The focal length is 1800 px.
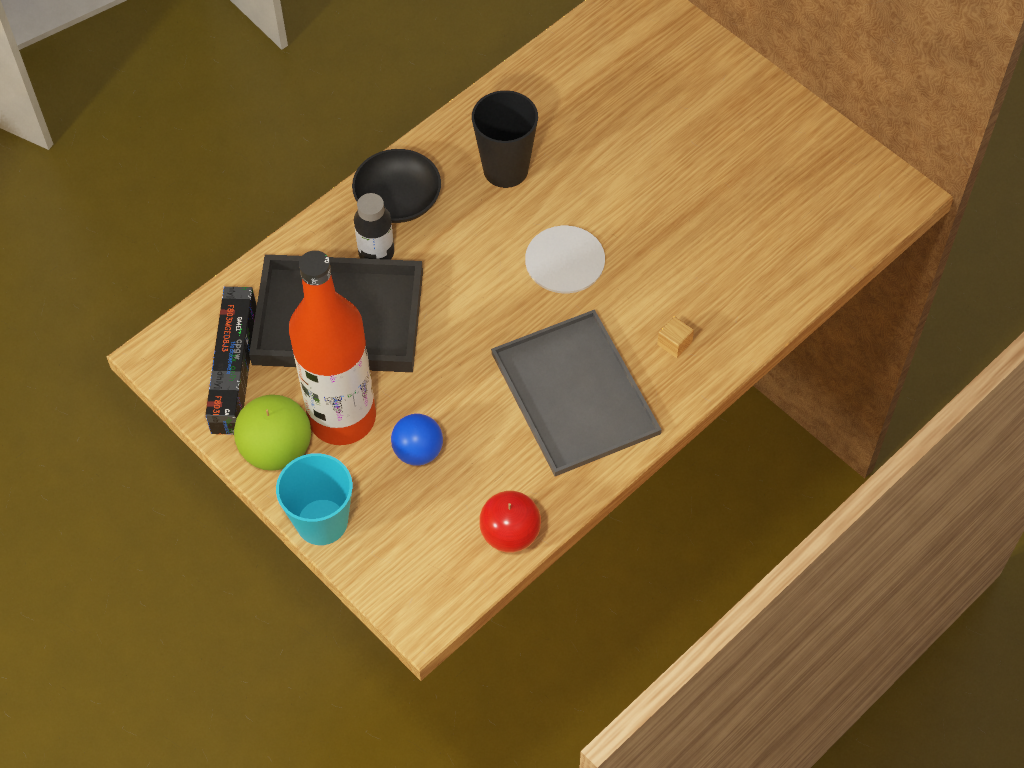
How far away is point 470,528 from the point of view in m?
1.939

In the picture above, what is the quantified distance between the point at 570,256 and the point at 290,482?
44.7 cm

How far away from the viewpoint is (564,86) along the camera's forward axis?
2.247 meters

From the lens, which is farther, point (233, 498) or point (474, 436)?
point (233, 498)

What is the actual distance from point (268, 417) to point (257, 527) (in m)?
0.842

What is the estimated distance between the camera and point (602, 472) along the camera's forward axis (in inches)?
77.64

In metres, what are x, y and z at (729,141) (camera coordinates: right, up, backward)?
(0.266, 0.296, -2.202)

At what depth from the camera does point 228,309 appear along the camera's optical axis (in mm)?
2032

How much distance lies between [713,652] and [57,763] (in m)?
1.304

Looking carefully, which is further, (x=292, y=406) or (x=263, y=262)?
(x=263, y=262)

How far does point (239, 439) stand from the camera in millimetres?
1932

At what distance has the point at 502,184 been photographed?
7.093 ft

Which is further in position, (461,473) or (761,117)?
(761,117)

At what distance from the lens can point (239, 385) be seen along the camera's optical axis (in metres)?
1.984

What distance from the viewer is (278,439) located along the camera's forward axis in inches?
75.54

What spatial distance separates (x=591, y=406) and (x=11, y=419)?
47.34 inches

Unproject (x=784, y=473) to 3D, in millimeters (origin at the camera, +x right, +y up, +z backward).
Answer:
(419, -138, -2774)

